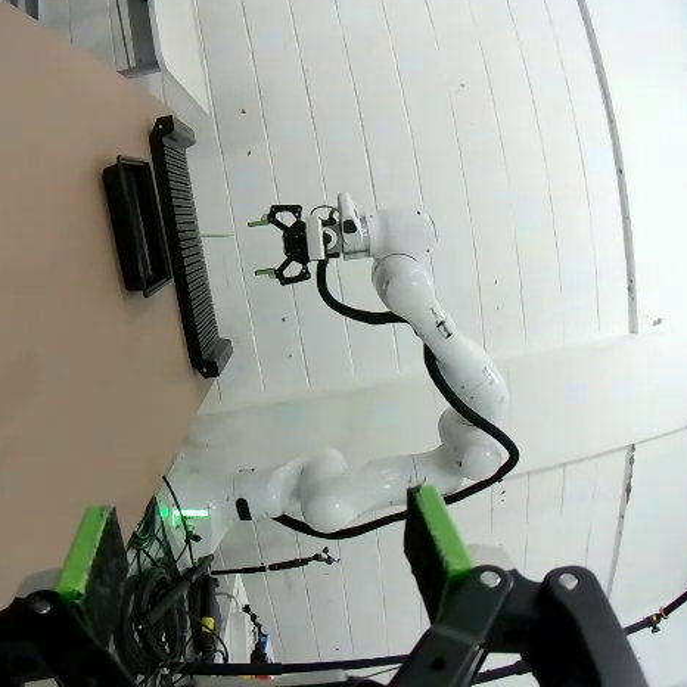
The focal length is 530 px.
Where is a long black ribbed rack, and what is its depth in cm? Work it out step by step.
Pixel: (171, 137)
Edges: (167, 117), (213, 376)
Span in the image = √((213 - 167)² + (376 - 117)²) = 263 px
Real span ≈ 47.9 cm
Depth = focal length · real span / span in the image = 530 · 47.9 / 263 = 96.5 cm
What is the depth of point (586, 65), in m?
1.825
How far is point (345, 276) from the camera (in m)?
2.106
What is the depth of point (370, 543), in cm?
239.3
